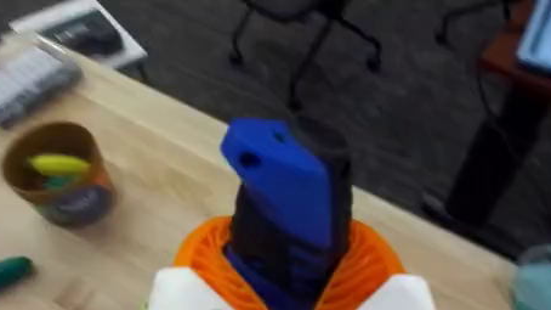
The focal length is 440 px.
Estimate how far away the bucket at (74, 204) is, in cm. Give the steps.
Real size ≈ 16.7 cm
Opposite edges: (35, 128), (79, 225)
Size in pixels = √((79 − 35)² + (225 − 128)²) = 107 px
Depth = focal length × real size / size in pixels = 440 × 16.7 / 107 = 68.7 cm
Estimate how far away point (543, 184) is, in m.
1.94
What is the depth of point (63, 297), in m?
0.63
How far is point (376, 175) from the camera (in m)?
2.00
